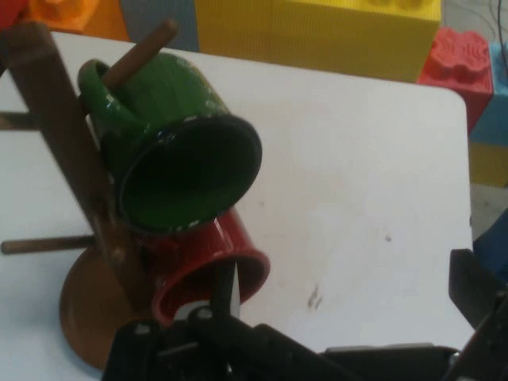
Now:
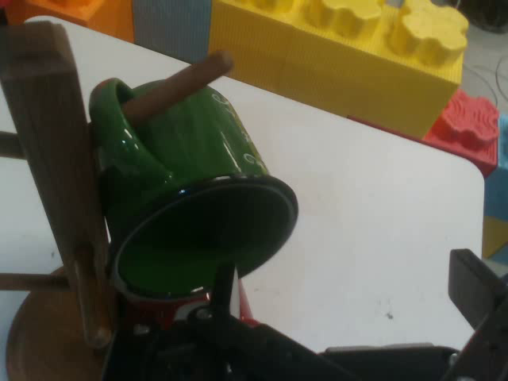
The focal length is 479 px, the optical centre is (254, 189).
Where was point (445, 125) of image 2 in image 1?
[436, 63]
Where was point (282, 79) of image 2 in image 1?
[272, 50]
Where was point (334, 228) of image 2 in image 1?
[329, 172]
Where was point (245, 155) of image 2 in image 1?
[207, 102]
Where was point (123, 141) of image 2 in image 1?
[107, 105]
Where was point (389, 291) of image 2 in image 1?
[386, 218]
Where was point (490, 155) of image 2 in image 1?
[485, 85]
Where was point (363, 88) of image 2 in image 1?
[349, 43]
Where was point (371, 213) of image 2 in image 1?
[362, 153]
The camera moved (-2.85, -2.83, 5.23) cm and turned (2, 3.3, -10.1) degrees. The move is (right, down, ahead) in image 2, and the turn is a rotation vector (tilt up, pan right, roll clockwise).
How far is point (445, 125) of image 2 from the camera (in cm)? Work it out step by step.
Same point in image 1: (436, 63)
Lens distortion: small
Corrected for the turn = (436, 63) rotated by (-2, -3.3, 10.1) degrees = (421, 113)
Parallax in x = 421 - 445 = -24 px
Pixels from centre = 421 - 254 = 167 px
Depth = (focal length × move right - pixels from centre × move ahead) / parallax = (479 × (-2.85) - 167 × 5.23) / (-24) = (-1365.15 - 873.41) / (-24) = -2238.56 / (-24) = 93.3 cm
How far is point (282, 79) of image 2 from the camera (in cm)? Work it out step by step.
Same point in image 1: (272, 50)
Lens distortion: small
Corrected for the turn = (272, 50) rotated by (-2, -3.3, 10.1) degrees = (267, 71)
Parallax in x = 267 - 282 = -15 px
Pixels from centre = 267 - 254 = 13 px
Depth = (focal length × move right - pixels from centre × move ahead) / parallax = (479 × (-2.85) - 13 × 5.23) / (-15) = (-1365.15 - 67.99) / (-15) = -1433.14 / (-15) = 95.5 cm
